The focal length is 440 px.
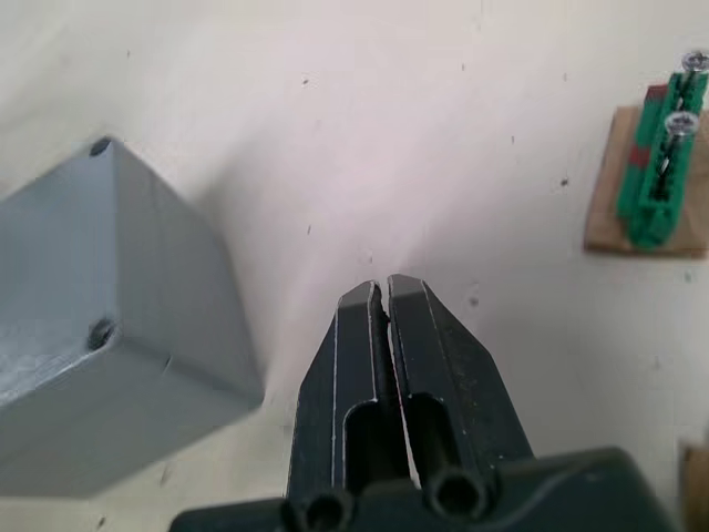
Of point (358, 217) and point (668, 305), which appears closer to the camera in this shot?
point (668, 305)

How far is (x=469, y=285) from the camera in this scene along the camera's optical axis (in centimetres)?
12.3

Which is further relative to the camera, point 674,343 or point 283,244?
point 283,244

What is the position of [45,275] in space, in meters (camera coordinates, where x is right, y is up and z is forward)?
(-0.070, -0.002, 0.097)

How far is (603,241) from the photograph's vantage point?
4.56 inches

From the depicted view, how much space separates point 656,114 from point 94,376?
0.16 m

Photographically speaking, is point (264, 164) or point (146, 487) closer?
point (146, 487)

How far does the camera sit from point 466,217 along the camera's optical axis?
0.14m

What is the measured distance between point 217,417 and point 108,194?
0.07 m

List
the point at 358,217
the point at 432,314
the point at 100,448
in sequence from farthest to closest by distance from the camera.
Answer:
1. the point at 358,217
2. the point at 100,448
3. the point at 432,314

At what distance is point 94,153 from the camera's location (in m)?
0.12

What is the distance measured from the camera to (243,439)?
0.404 feet

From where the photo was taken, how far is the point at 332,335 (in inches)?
3.11

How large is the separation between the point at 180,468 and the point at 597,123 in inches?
6.41

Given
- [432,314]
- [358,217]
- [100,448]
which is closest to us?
[432,314]

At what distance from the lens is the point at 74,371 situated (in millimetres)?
86

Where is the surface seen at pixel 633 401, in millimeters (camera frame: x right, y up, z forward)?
(61, -31, 97)

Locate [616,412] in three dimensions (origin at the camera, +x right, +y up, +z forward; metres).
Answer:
(0.056, -0.032, 0.095)

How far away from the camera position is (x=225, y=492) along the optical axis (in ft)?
0.39

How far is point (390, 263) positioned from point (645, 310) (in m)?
0.07

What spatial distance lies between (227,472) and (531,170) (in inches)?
4.99

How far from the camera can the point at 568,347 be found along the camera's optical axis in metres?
0.10
